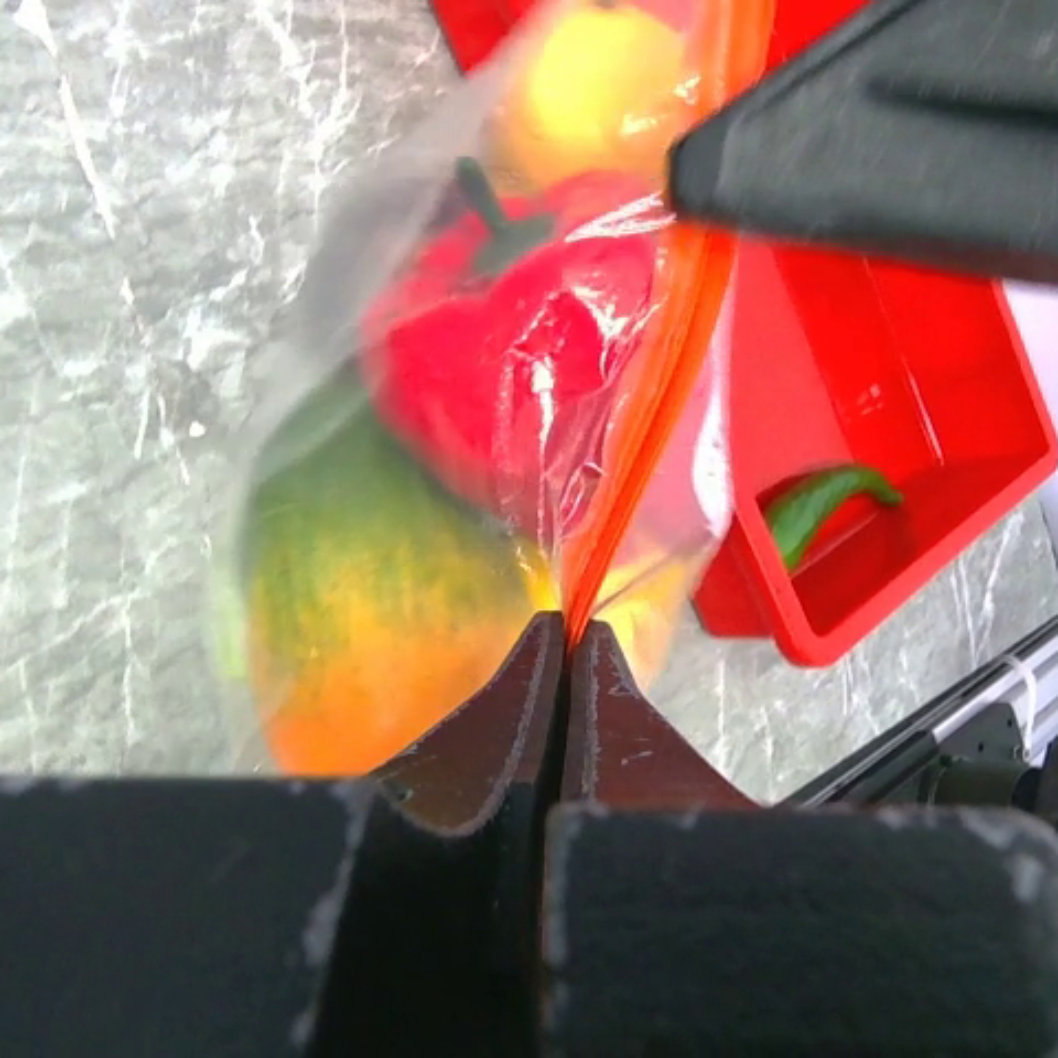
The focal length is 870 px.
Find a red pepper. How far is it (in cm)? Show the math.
Pixel: (499, 347)
Endpoints: (454, 489), (550, 191)
Size in pixels = sqrt((550 - 454)**2 + (489 - 191)**2) = 313 px
Actual size ~ 6.5 cm
Depth = focal length * actual size / size in pixels = 870 * 6.5 / 313 = 18.1 cm
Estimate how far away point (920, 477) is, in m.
0.56
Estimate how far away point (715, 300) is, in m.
0.15
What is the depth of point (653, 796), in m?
0.08
